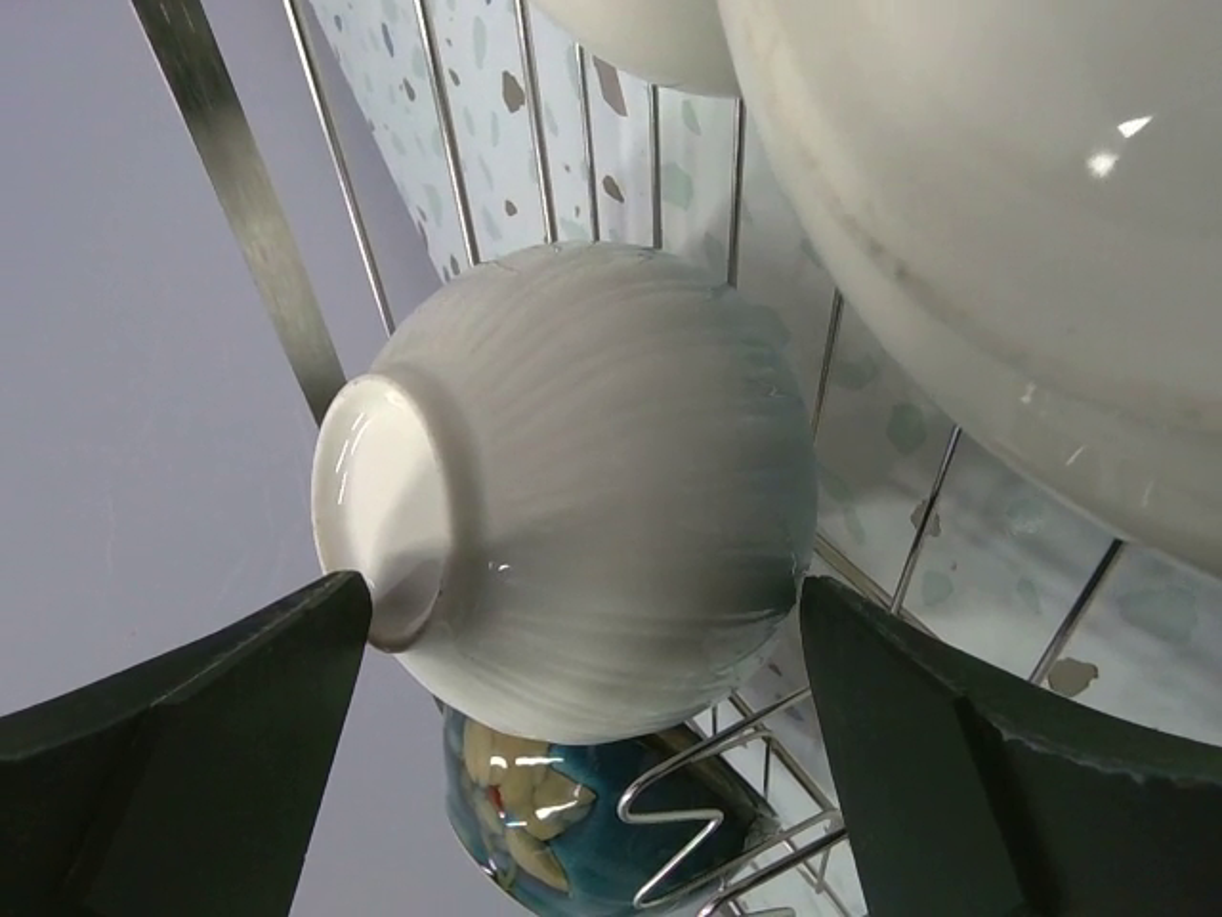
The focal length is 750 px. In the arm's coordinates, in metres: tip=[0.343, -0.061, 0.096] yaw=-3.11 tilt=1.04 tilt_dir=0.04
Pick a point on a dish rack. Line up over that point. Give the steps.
Dish rack: pixel (1058, 587)
Where the gripper would land: (582, 587)
Gap right in the image ≈ 0.049 m
Gap up in the image ≈ -0.003 m
Image right, in the arm's axes = (cos(yaw), sin(yaw)) = (cos(-3.11), sin(-3.11)) = (-1.000, -0.032)
Image up, in the arm's axes = (-sin(yaw), cos(yaw)) = (0.032, -1.000)
Move = gap right × image right + gap up × image up = 0.049 × (-1.000, -0.032) + (-0.003) × (0.032, -1.000) = (-0.049, 0.001) m
New position = tip + move = (0.343, -0.061) + (-0.049, 0.001) = (0.294, -0.060) m
Distance to move = √((-0.049)² + 0.001²) = 0.049 m
Lined up to begin with (within 0.02 m)? 0.049 ≥ 0.02, so no
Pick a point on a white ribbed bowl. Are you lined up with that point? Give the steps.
White ribbed bowl: pixel (566, 469)
Where the gripper would land: (582, 587)
Gap right in the image ≈ -0.003 m
Gap up in the image ≈ 0.032 m
Image right, in the arm's axes = (cos(yaw), sin(yaw)) = (cos(-3.11), sin(-3.11)) = (-1.000, -0.032)
Image up, in the arm's axes = (-sin(yaw), cos(yaw)) = (0.032, -1.000)
Move = gap right × image right + gap up × image up = -0.003 × (-1.000, -0.032) + 0.032 × (0.032, -1.000) = (0.004, -0.032) m
New position = tip + move = (0.343, -0.061) + (0.004, -0.032) = (0.347, -0.093) m
Distance to move = √(0.004² + (-0.032)²) = 0.032 m
Lined up (within 0.02 m)? 0.032 ≥ 0.02, so no
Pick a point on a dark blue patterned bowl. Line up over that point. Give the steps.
Dark blue patterned bowl: pixel (531, 803)
Where the gripper would land: (582, 587)
Gap right in the image ≈ 0.005 m, ignoring height (the point only appears left of the landing spot because of the viewpoint)
Gap up in the image ≈ -0.087 m
Image right, in the arm's axes = (cos(yaw), sin(yaw)) = (cos(-3.11), sin(-3.11)) = (-1.000, -0.032)
Image up, in the arm's axes = (-sin(yaw), cos(yaw)) = (0.032, -1.000)
Move = gap right × image right + gap up × image up = 0.005 × (-1.000, -0.032) + (-0.087) × (0.032, -1.000) = (-0.008, 0.087) m
New position = tip + move = (0.343, -0.061) + (-0.008, 0.087) = (0.335, 0.026) m
Distance to move = √((-0.008)² + 0.087²) = 0.087 m
Lined up to begin with (within 0.02 m)? 0.087 ≥ 0.02, so no
